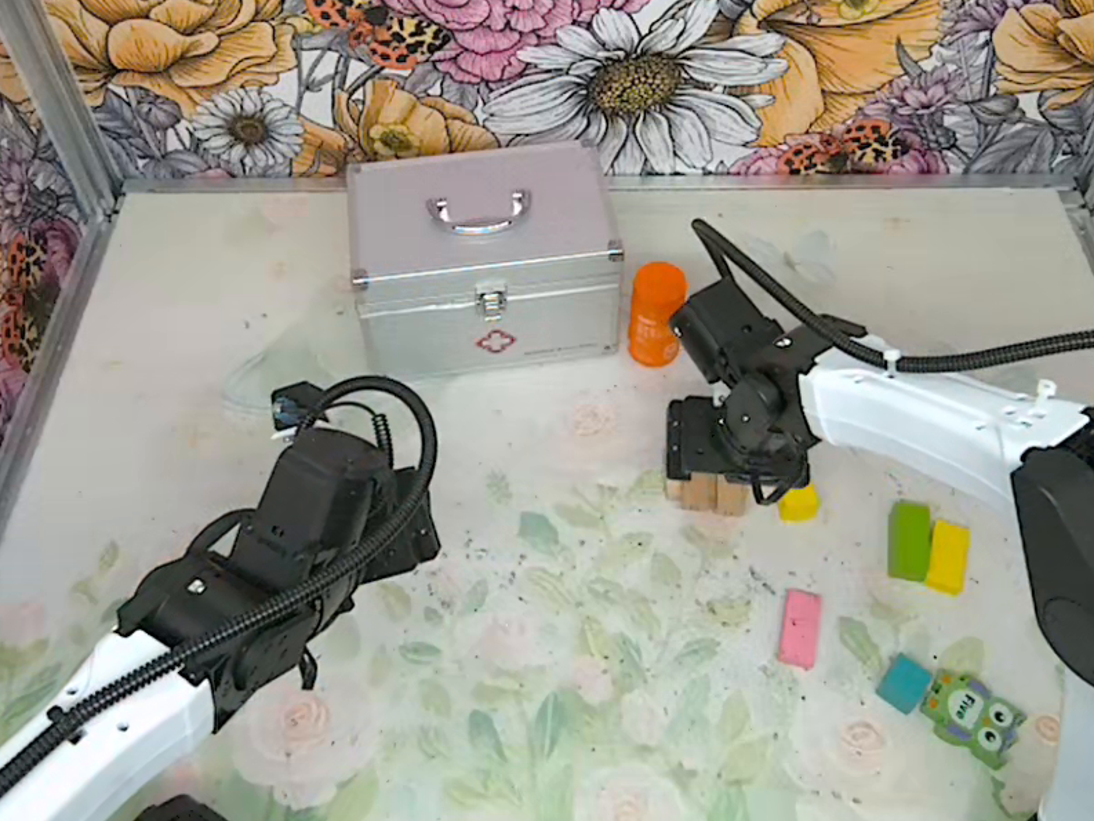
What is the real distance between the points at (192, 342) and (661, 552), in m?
0.535
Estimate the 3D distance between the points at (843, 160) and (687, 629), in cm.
62.7
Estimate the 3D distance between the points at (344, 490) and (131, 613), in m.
0.129
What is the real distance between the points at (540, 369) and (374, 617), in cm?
29.7
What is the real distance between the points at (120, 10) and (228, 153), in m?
0.218
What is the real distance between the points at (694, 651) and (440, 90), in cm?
65.0
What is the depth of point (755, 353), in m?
0.717
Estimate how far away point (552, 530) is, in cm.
95.7
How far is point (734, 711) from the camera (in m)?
0.855
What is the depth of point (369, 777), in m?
0.824
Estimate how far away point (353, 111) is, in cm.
119.7
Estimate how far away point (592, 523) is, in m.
0.961
